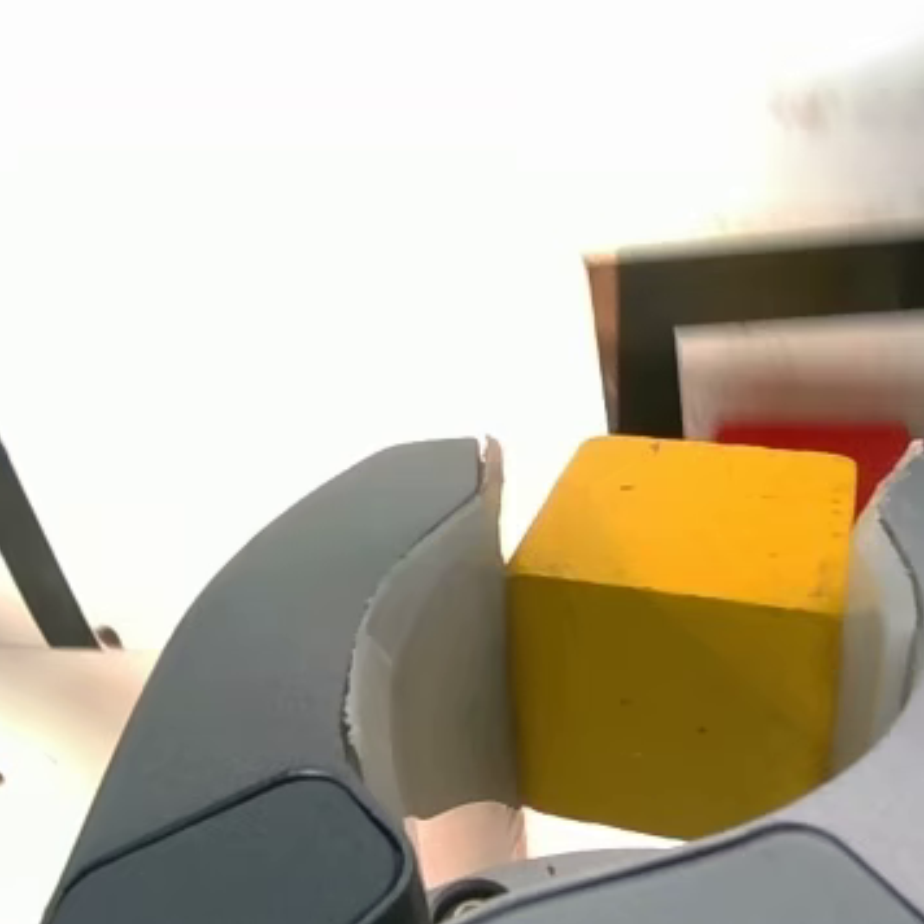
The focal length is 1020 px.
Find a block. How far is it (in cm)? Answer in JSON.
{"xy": [676, 582], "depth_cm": 11.4}
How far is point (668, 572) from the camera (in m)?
0.12
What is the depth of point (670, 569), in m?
0.12
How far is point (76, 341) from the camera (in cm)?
25.6
